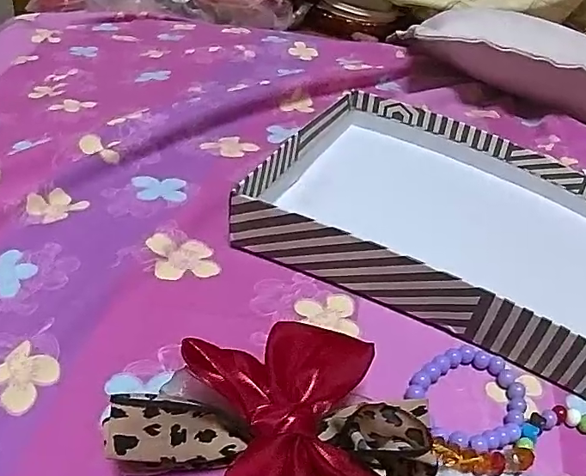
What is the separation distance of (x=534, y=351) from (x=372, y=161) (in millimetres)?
218

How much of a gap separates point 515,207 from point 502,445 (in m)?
0.241

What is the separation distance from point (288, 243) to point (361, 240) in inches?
1.78

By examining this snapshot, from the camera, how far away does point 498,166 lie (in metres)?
0.440

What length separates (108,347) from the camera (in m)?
0.244

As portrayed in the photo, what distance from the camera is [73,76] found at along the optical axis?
56.1cm

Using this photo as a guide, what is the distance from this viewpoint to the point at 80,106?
490 mm

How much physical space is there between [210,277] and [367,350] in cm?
11.3

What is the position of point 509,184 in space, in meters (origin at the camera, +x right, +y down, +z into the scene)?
(0.190, -0.056, 0.440)

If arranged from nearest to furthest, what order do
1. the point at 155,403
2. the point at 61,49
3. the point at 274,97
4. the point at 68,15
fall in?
the point at 155,403 → the point at 274,97 → the point at 61,49 → the point at 68,15

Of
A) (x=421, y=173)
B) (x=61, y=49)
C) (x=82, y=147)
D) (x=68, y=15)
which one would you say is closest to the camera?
(x=82, y=147)

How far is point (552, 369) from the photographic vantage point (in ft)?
0.849

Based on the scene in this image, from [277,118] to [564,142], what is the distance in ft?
1.108

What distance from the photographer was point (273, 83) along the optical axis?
1.658ft

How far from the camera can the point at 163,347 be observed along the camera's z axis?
249 millimetres

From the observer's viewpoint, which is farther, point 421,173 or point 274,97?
point 274,97

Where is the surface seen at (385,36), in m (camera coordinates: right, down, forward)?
(0.177, -0.379, 0.924)

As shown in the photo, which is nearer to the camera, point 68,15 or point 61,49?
point 61,49

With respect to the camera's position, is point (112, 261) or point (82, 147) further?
point (82, 147)

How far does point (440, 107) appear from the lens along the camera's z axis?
1.833ft

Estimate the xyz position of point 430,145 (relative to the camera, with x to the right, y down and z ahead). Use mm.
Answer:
(122, -86, 456)

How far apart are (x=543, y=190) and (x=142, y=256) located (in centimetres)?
34.1

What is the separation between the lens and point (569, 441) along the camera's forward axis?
23.4cm
